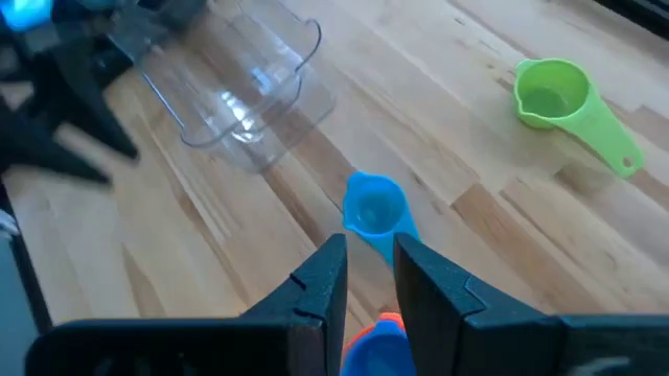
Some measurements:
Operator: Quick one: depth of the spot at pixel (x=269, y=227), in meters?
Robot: 0.386 meters
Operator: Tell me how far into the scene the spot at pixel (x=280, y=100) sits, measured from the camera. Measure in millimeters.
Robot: 433 millimeters
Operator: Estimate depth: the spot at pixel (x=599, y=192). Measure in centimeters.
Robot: 31.6 centimeters
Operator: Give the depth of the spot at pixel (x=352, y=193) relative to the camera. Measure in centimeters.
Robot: 34.4 centimeters
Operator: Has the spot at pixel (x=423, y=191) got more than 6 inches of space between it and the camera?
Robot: yes
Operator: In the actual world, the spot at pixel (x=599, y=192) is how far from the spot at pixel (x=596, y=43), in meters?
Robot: 0.167 meters
